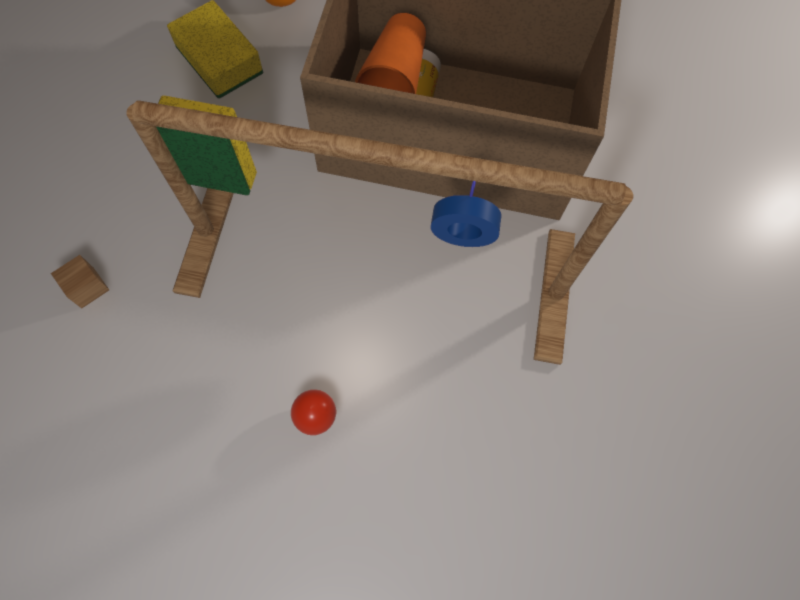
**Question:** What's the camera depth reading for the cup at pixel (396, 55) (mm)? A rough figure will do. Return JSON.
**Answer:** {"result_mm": 705}

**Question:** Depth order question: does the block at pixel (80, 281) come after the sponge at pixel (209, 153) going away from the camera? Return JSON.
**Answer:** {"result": true}

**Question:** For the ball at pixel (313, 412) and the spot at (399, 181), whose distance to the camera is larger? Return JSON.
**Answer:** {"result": "spot at (399, 181)"}

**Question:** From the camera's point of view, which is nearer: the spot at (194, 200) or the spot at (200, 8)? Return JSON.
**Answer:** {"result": "spot at (194, 200)"}

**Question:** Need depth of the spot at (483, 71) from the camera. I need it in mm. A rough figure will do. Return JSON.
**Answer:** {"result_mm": 843}

